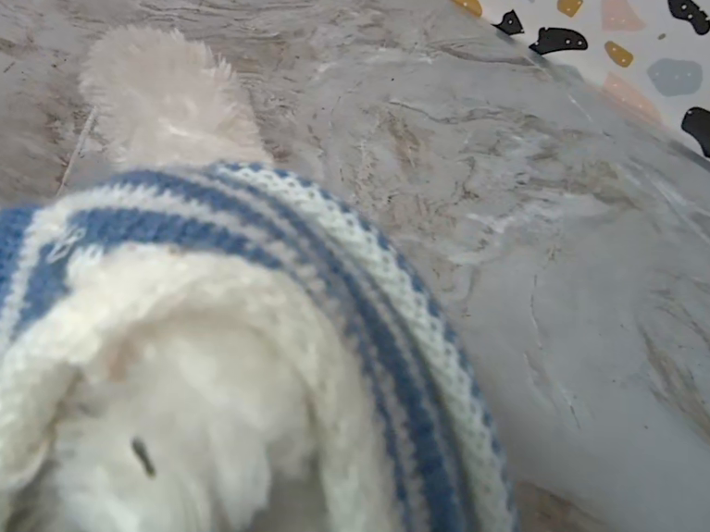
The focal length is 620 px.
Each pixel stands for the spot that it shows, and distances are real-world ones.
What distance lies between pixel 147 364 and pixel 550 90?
0.615 metres

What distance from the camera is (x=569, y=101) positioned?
0.631 meters

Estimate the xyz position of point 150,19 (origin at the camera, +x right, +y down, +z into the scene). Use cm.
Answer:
(-19.9, -23.0, 58.1)

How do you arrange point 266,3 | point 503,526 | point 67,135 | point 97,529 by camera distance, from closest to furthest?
point 97,529 → point 503,526 → point 67,135 → point 266,3

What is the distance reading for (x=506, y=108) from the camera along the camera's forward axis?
0.606m

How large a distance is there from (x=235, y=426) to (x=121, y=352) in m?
0.015

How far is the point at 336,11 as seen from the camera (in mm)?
655

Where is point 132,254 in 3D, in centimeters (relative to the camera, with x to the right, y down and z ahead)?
(-2.7, -0.1, 7.3)

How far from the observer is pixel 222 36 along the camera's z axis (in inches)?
23.12

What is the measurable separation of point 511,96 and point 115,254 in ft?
1.921

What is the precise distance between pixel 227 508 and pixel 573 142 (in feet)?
1.853

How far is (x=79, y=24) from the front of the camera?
0.551m

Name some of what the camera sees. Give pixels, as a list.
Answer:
- shirt (371, 304)
- bear (158, 95)

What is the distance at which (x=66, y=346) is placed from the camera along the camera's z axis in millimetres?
69

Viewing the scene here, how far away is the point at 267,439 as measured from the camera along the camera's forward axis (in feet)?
0.252

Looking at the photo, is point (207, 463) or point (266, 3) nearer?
point (207, 463)

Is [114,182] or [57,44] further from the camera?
[57,44]

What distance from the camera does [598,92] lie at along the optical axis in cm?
67.2
